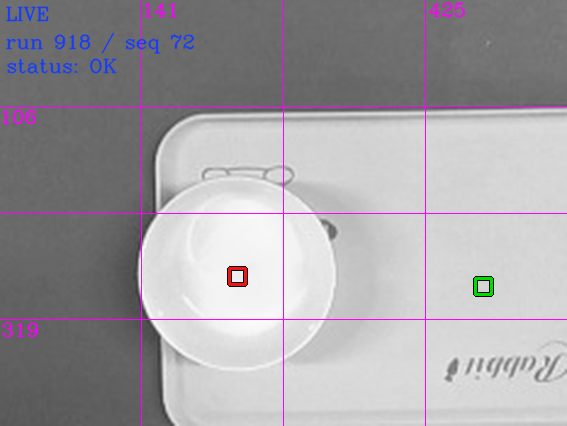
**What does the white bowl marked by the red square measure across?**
The white bowl marked by the red square: about 119 millimetres.

